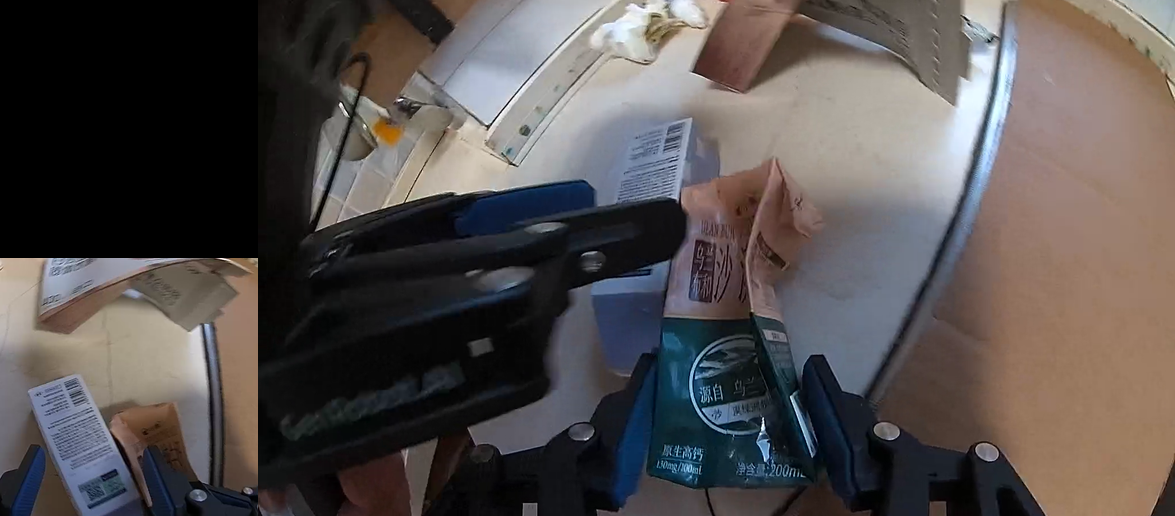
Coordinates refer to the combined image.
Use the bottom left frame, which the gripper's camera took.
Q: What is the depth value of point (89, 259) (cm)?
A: 17.5 cm
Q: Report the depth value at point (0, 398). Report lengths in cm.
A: 15.5 cm
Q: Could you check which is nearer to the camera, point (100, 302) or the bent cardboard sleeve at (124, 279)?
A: the bent cardboard sleeve at (124, 279)
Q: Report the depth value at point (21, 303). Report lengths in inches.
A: 7.6 in
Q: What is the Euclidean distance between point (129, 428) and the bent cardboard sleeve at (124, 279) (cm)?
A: 10.0 cm
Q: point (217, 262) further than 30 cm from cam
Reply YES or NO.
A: NO
